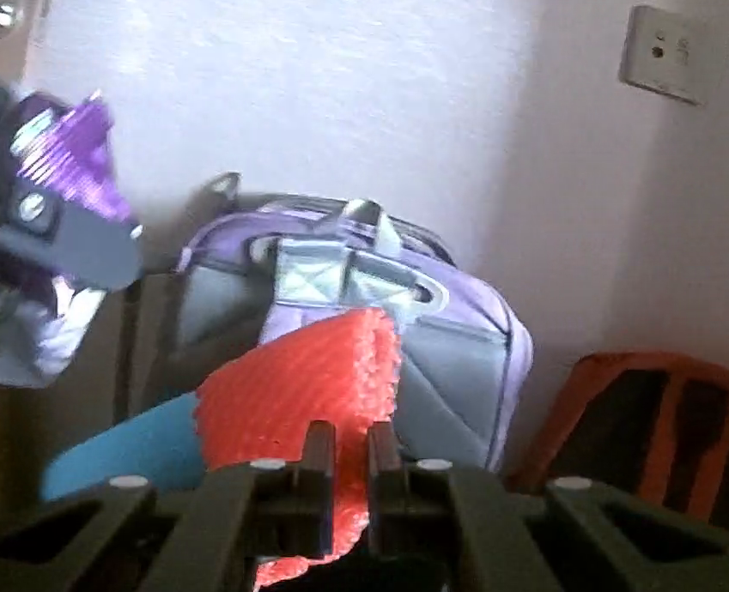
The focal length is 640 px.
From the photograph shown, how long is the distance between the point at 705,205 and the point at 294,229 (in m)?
0.415

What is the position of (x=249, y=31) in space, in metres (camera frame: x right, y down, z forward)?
(-0.130, -0.299, 0.672)

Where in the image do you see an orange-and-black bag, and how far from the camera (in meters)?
(668, 425), 0.567 meters

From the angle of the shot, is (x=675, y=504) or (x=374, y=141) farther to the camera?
(x=374, y=141)

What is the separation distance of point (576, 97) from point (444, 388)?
329 millimetres

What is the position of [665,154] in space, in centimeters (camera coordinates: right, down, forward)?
(30.6, -14.2, 58.6)

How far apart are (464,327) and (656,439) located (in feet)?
0.830

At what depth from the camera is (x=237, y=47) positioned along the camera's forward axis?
68.0 centimetres

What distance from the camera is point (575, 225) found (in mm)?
627

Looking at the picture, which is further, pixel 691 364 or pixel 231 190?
pixel 231 190

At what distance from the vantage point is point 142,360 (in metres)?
0.726

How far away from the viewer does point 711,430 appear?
1.826 feet

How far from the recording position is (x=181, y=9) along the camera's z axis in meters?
0.684

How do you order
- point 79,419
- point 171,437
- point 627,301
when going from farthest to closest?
point 79,419
point 627,301
point 171,437

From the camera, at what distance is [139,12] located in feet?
2.283

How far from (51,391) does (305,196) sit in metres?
0.489

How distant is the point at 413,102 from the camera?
645mm

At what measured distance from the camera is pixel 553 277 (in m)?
0.644
